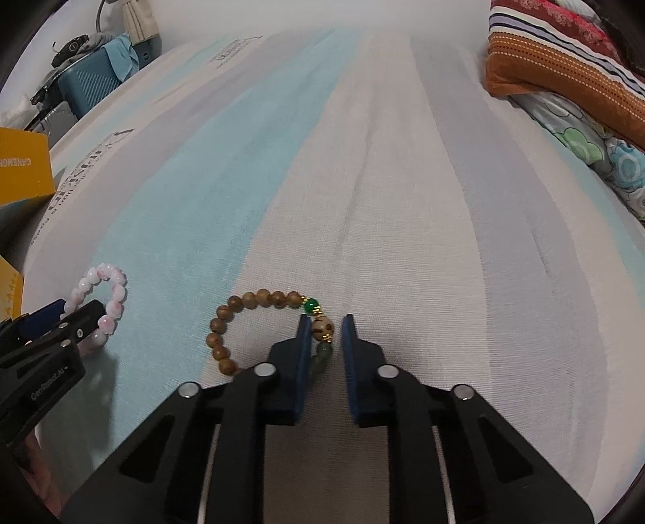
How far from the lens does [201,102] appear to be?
298mm

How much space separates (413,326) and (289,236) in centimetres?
8.8

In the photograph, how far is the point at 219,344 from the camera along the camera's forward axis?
0.109 m

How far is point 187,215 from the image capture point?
16.1 centimetres

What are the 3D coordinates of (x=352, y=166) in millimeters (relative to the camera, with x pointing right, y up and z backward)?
(19, 79, -193)

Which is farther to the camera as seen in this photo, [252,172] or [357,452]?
[252,172]

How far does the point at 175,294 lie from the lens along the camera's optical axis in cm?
12.5

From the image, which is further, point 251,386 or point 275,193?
point 275,193

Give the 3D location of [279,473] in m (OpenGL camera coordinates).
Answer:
(-0.022, -0.094, -0.080)

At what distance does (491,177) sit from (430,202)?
0.101 metres

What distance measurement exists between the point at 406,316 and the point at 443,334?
23mm

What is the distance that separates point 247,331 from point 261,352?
0.013 metres

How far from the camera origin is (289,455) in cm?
8.5

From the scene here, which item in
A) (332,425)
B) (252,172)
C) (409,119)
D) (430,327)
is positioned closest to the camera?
(332,425)

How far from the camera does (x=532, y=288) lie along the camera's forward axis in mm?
132

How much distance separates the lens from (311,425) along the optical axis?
93 mm

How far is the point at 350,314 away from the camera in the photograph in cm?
12.0

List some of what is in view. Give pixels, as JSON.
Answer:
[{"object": "brown bracelet", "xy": [270, 335]}]
